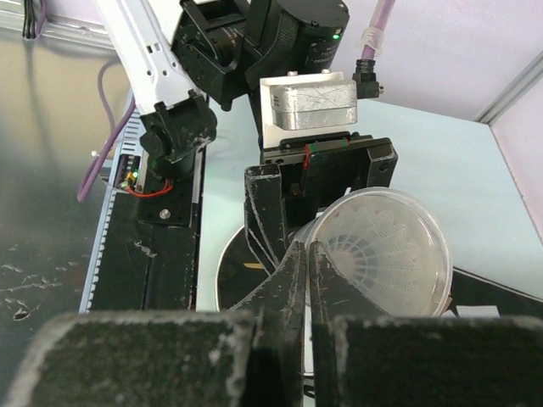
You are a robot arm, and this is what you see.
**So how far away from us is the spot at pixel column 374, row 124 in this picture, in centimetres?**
78

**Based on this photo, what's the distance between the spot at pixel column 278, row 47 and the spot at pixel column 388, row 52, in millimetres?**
601

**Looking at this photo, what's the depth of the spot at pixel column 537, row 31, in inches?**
28

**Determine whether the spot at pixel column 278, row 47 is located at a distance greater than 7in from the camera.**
Yep

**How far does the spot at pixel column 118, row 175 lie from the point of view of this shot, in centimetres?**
57

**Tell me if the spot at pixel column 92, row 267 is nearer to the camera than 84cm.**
Yep

